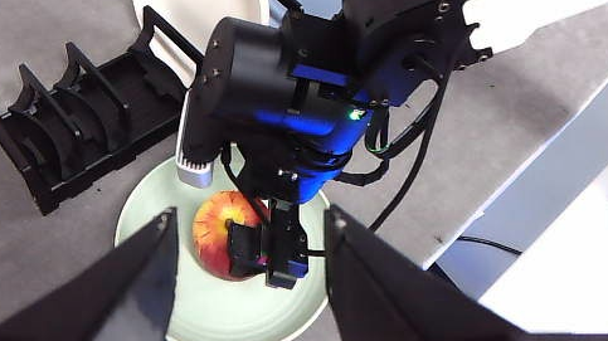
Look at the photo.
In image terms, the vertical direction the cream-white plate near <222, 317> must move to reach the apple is up.
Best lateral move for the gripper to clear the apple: right.
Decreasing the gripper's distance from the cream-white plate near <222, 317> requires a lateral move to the left.
